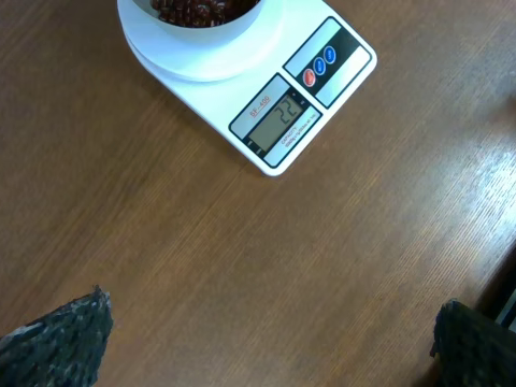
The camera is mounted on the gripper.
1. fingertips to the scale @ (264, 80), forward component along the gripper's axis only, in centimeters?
In the gripper's forward direction, the gap from the tips to the scale @ (264, 80) measures 24.9 cm.
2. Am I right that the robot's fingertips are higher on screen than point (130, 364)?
Yes.
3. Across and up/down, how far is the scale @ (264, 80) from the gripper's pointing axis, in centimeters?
Aligning the claw with the scale @ (264, 80) in the tool frame takes 1.2 cm to the left and 2.7 cm up.
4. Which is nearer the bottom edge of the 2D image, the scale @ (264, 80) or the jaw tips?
The jaw tips are nearer the bottom of the 2D image than the scale @ (264, 80).
